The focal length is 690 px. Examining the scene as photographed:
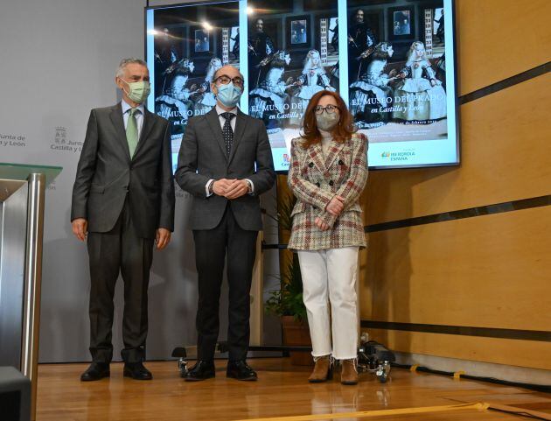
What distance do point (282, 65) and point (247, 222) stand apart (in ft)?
3.28

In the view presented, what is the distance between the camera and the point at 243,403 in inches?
93.5

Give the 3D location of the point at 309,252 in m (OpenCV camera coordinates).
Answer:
(0.15, 0.19, 3.08)

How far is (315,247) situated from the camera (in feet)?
9.95

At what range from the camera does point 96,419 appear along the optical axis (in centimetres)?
204

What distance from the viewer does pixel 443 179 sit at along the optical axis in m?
3.40

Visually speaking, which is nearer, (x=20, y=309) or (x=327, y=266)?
(x=20, y=309)

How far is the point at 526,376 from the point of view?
2824 mm

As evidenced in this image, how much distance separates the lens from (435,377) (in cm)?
321

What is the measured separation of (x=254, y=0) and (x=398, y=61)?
2.87 ft

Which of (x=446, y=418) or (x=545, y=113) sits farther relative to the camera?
(x=545, y=113)

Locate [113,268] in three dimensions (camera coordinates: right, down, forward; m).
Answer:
(-0.75, 0.27, 3.18)

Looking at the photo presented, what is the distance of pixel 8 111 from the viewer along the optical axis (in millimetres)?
3930

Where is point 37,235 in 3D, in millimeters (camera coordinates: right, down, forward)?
(-609, 63, 1752)

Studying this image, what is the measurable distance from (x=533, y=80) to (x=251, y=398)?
1717 millimetres

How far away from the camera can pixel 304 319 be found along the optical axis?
377 centimetres

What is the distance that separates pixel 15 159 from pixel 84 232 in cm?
103

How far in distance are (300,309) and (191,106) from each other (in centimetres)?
126

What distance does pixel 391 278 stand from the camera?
381 centimetres

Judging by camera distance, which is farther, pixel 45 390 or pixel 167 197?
pixel 167 197

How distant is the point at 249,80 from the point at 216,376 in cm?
155

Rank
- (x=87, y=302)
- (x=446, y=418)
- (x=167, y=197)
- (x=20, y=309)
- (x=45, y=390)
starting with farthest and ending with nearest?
(x=87, y=302)
(x=167, y=197)
(x=45, y=390)
(x=446, y=418)
(x=20, y=309)

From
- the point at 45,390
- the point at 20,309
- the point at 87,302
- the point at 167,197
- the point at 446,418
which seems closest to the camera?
the point at 20,309
